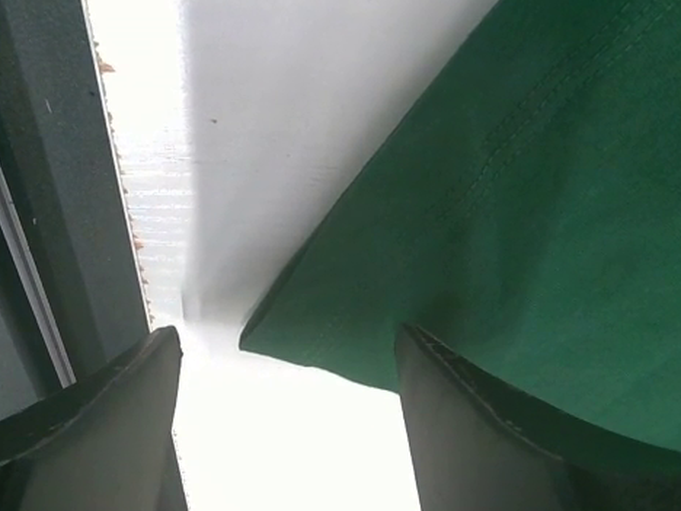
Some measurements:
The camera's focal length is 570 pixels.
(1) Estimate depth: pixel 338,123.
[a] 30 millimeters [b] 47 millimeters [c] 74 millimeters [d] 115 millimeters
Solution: [d] 115 millimeters
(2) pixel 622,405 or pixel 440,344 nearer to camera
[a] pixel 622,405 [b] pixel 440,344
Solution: [b] pixel 440,344
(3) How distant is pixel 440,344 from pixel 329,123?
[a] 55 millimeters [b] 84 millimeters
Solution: [a] 55 millimeters
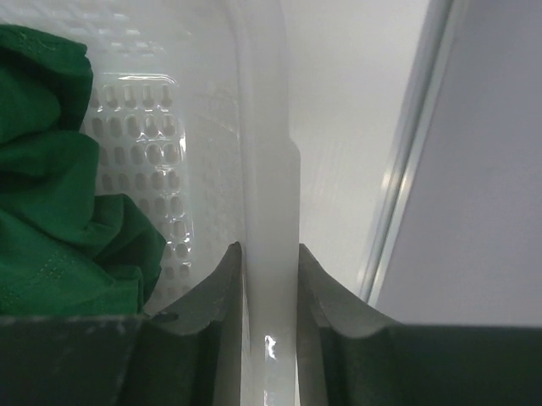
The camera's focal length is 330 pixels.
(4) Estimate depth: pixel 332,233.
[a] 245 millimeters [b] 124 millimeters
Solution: [a] 245 millimeters
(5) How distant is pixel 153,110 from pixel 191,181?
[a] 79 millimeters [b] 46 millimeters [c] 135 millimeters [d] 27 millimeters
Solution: [b] 46 millimeters
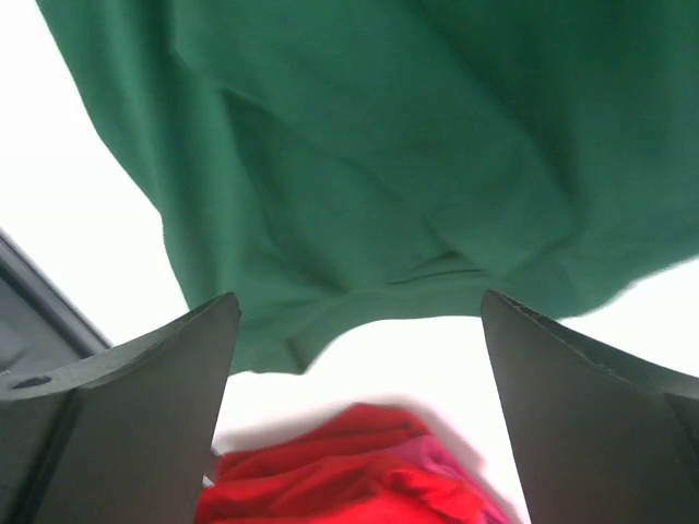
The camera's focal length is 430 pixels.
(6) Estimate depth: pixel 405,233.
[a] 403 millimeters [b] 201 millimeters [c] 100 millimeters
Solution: [b] 201 millimeters
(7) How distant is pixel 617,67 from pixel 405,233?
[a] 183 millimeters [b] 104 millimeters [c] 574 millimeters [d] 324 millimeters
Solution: [b] 104 millimeters
